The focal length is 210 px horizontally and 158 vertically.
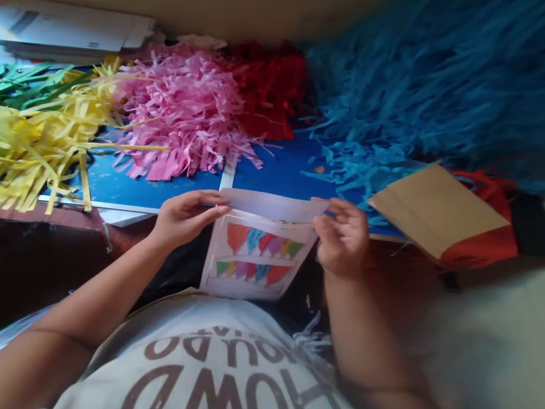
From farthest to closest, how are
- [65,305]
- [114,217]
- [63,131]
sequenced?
[114,217] > [63,131] > [65,305]

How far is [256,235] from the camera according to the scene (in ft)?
0.964

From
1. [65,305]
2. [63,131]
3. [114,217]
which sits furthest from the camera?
[114,217]

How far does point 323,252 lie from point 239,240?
11.5 cm

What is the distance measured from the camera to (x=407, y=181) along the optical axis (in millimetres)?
439

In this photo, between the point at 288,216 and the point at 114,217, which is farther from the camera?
the point at 114,217

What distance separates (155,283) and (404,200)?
501 mm

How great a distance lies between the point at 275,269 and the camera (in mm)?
342

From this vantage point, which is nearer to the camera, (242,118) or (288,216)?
(288,216)

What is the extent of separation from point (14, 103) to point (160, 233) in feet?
1.395

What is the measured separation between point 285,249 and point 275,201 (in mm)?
93

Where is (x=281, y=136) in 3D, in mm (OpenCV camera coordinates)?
(16, -186, 430)

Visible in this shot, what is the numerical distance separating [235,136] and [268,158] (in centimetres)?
8.9

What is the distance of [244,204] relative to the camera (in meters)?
0.291

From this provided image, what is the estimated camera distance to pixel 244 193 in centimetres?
28.2

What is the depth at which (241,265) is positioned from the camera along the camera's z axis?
0.334 metres

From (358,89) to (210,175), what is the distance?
369 mm

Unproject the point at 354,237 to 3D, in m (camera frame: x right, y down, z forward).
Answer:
(0.101, 0.055, 0.297)

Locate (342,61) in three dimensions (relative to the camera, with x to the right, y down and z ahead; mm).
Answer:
(143, -393, 438)

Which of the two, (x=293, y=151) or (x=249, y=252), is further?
(x=293, y=151)

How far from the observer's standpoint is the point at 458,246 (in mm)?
457

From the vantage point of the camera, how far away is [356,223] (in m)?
0.293

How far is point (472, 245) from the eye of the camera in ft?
1.524
